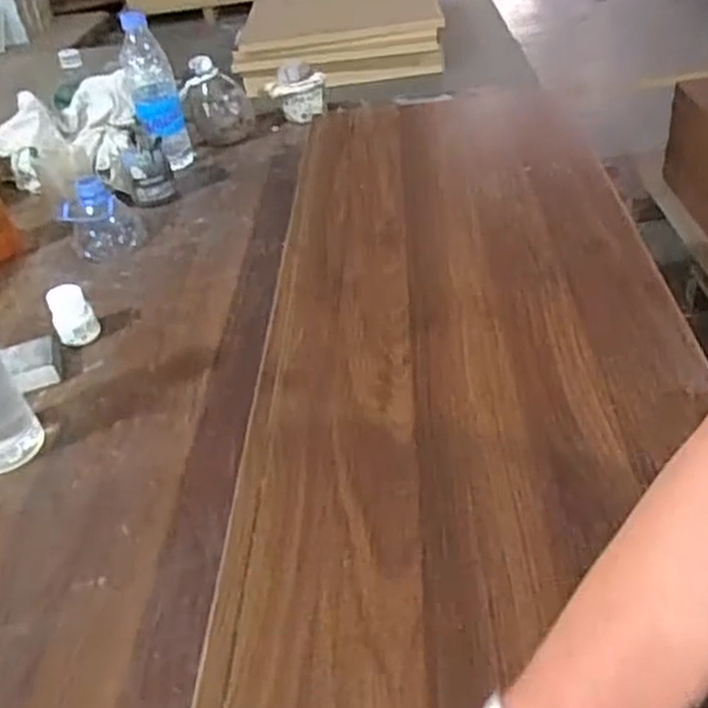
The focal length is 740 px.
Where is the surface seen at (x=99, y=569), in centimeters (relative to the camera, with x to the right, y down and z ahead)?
(-18.4, 15.7, 54.9)

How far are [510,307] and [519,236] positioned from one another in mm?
117

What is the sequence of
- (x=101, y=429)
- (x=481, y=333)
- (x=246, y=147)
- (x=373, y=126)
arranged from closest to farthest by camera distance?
(x=481, y=333), (x=101, y=429), (x=373, y=126), (x=246, y=147)

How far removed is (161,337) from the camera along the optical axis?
75.4 cm

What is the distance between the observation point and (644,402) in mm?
514

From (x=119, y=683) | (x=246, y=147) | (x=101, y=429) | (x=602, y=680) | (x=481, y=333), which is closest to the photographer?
(x=602, y=680)

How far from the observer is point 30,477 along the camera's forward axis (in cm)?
62.7

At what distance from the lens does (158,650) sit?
1.625ft

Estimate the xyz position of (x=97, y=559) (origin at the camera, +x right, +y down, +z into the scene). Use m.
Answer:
(-0.188, 0.151, 0.556)

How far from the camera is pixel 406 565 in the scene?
1.470 feet

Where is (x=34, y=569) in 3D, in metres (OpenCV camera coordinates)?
(-0.233, 0.158, 0.557)

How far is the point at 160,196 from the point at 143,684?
0.67 meters

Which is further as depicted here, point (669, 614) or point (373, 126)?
point (373, 126)

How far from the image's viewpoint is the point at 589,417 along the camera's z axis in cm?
51.2

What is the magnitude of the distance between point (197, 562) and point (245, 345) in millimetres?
265

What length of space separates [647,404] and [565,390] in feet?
0.19

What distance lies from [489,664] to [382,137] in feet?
2.23

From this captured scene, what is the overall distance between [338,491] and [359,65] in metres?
1.67

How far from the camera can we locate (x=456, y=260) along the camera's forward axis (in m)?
0.70

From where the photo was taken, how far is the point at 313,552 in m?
0.47

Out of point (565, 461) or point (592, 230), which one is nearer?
point (565, 461)

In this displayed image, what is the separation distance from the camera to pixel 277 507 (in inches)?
19.64
